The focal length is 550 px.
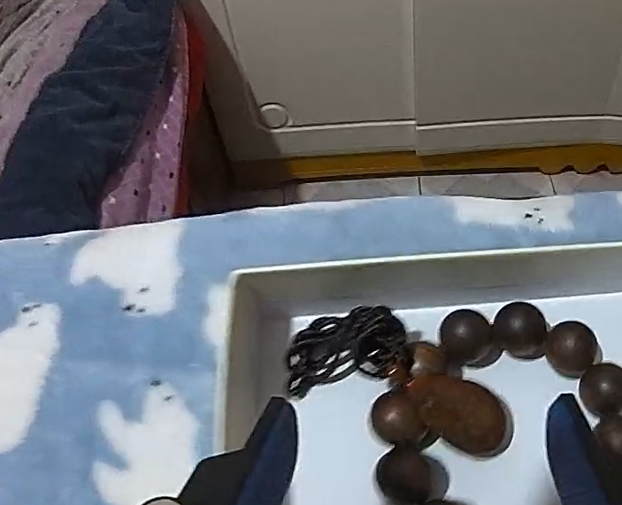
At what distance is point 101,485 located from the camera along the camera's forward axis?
18.4 cm

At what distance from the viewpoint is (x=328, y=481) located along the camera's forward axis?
0.17 m

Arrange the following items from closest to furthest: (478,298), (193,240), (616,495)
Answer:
(616,495) < (478,298) < (193,240)

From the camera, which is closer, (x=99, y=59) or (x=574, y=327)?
(x=574, y=327)

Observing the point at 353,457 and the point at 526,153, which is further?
the point at 526,153

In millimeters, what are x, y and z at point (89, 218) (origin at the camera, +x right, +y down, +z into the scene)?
(-260, -40, 600)

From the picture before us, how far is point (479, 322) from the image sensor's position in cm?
17.9

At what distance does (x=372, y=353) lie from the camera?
0.569 feet

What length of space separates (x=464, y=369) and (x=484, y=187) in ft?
3.43

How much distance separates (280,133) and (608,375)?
1.00m

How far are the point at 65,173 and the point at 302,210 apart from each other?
18.52 inches

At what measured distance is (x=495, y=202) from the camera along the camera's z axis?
0.742ft

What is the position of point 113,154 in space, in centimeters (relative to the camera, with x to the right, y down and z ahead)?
(-25.2, -12.3, 65.1)

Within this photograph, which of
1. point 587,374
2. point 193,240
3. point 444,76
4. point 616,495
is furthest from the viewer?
point 444,76

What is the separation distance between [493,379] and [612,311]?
57mm

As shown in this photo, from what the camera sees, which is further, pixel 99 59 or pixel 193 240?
pixel 99 59

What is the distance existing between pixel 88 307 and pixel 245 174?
3.309 ft

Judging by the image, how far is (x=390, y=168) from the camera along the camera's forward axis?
1.17 metres

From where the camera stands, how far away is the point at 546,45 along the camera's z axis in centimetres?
87.2

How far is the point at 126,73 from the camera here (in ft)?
2.32

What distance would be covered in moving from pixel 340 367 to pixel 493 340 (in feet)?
0.18

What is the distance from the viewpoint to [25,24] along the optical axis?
0.86m

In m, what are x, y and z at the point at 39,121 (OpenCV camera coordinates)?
(-0.357, -0.167, 0.631)
